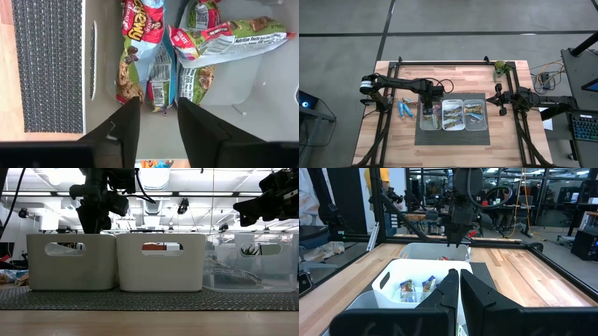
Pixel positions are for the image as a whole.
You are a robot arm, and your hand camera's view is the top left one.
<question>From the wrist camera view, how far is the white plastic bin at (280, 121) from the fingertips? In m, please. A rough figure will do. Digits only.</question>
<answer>0.14</answer>
